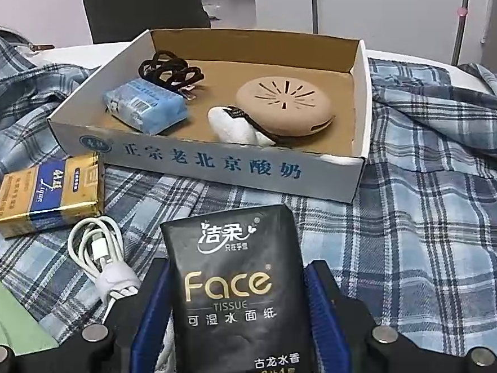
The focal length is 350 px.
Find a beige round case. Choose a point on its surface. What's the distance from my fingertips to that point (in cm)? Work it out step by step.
Where the fingertips would meet: pixel (238, 274), depth ~ 12.9 cm
Beige round case: pixel (288, 106), depth ~ 26.6 cm
Forward = object depth - fingertip depth = 26.6 - 12.9 = 13.7 cm
Right of the fingertips ~ 4.1 cm
Down from the fingertips ~ -9.3 cm
Distance = sqrt(forward**2 + right**2 + down**2) = sqrt(13.7**2 + 4.1**2 + (-9.3)**2) = 17.1 cm
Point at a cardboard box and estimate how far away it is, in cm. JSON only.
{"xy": [322, 167], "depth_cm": 20.1}
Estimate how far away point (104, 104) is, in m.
0.318
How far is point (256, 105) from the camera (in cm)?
26.3
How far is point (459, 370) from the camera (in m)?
0.062
